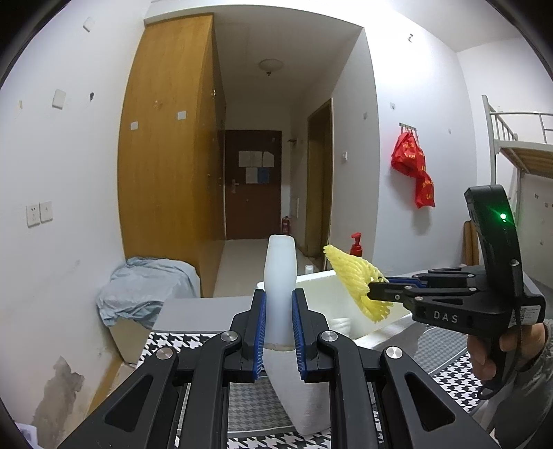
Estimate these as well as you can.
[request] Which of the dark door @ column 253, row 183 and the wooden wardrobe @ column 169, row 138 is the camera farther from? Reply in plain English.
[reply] The farther one is the dark door.
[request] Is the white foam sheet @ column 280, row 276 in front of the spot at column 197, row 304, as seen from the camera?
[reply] yes
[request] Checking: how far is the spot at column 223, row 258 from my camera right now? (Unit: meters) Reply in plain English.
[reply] Close to 3.03 m.
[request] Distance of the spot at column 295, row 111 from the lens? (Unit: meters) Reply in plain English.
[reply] 3.21 m or so.
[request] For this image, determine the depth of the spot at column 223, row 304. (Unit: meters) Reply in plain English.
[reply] It's roughly 0.52 m from the lens.
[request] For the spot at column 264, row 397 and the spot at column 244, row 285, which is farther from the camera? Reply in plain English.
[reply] The spot at column 244, row 285.
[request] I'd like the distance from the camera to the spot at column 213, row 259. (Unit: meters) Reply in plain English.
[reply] The spot at column 213, row 259 sits about 2.20 m away.
